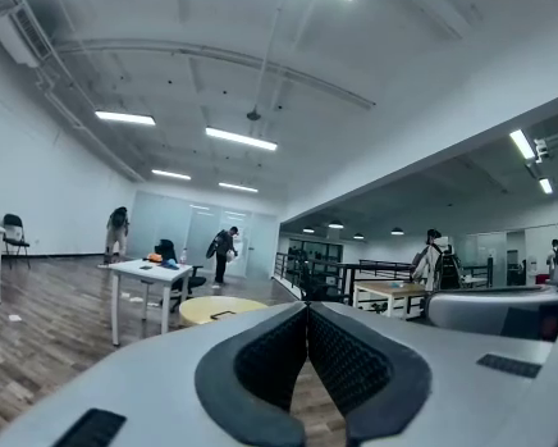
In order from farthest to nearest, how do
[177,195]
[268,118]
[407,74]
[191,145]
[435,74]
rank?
[177,195] > [191,145] > [268,118] > [407,74] > [435,74]

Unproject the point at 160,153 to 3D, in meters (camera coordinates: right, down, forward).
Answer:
(-4.118, -2.332, 5.960)

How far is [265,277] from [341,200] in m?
4.184

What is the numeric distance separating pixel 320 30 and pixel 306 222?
5.337 meters

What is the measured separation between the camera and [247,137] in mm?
3051

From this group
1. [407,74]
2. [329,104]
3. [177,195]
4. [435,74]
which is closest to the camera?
[435,74]

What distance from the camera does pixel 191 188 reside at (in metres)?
6.437

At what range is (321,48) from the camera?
179.5 centimetres

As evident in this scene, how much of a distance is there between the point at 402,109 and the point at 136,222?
7753mm

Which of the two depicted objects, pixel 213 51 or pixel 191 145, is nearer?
pixel 213 51

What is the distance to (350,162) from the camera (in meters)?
3.033

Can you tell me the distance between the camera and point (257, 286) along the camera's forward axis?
213.97 inches

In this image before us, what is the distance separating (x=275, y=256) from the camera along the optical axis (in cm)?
665.4

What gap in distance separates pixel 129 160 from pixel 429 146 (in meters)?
7.305

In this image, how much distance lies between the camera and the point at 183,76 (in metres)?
2.675

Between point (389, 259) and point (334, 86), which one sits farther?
point (389, 259)

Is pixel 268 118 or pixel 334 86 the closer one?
pixel 334 86

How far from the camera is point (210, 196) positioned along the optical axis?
6.567 m

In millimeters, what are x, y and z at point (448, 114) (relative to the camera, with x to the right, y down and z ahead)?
(1611, -1039, 1263)

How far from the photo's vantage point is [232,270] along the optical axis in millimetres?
6394

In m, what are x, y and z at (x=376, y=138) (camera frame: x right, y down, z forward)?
(1.378, -1.203, 2.365)

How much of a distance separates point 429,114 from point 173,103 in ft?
14.824

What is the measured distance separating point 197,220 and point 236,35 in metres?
5.623
